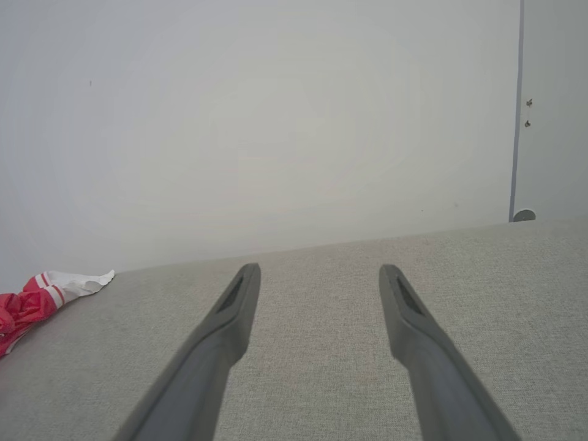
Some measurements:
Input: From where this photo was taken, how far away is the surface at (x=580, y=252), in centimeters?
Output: Close to 30.2 cm.
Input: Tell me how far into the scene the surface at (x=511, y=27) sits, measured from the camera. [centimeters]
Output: 44.2 cm, roughly.
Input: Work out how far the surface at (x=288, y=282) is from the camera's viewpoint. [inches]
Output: About 15.1 in from the camera.
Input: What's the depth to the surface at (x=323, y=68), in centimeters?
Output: It's 51.2 cm away.
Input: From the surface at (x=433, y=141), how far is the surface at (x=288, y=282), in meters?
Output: The distance is about 0.378 m.
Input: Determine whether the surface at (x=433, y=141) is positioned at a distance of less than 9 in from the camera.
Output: No
